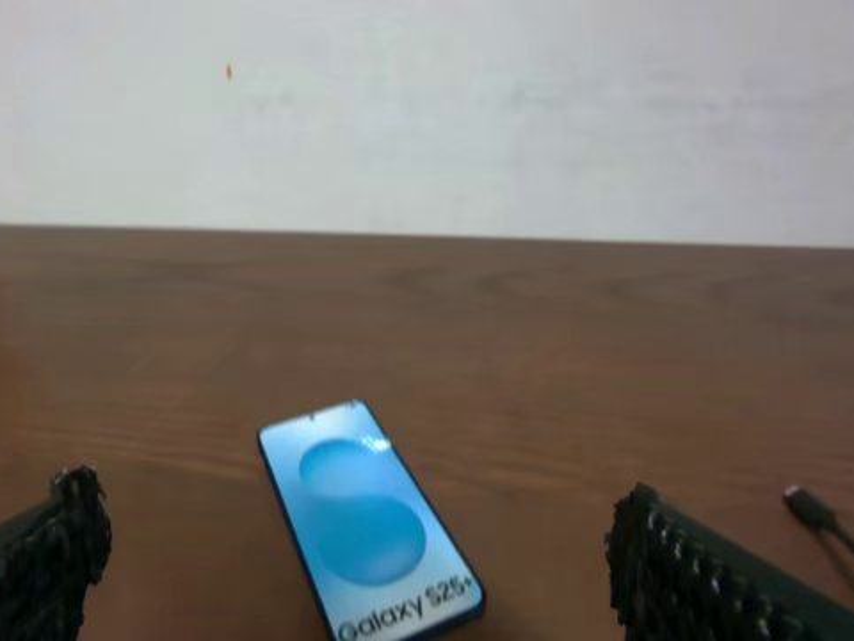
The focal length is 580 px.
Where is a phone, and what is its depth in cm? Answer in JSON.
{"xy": [399, 590], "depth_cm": 27.2}
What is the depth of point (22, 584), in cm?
7.6
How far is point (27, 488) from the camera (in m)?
0.34
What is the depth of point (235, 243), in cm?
61.2
